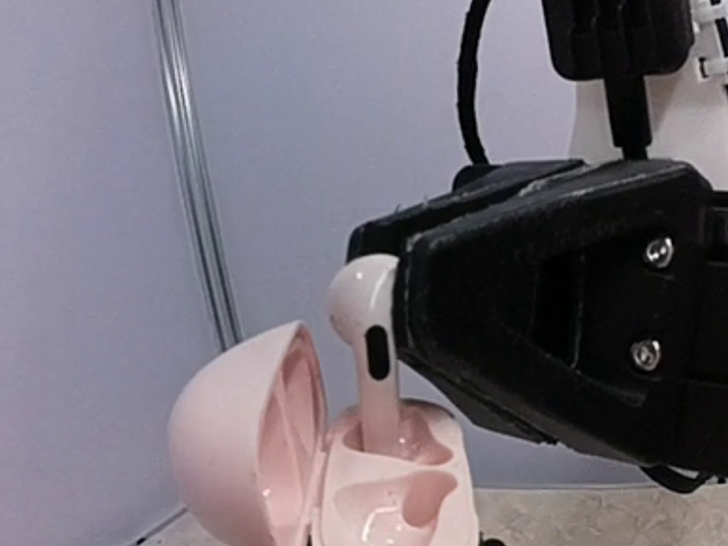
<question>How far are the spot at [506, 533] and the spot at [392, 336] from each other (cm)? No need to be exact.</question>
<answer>60 centimeters.</answer>
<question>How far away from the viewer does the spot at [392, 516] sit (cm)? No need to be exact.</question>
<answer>8 centimeters.</answer>
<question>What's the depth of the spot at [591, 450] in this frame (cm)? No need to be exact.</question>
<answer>13 centimeters.</answer>
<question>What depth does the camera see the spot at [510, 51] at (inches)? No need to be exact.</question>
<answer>27 inches.</answer>
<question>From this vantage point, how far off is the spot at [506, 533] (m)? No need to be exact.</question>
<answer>0.62 meters.</answer>
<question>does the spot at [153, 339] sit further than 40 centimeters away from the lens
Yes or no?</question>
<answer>Yes.</answer>
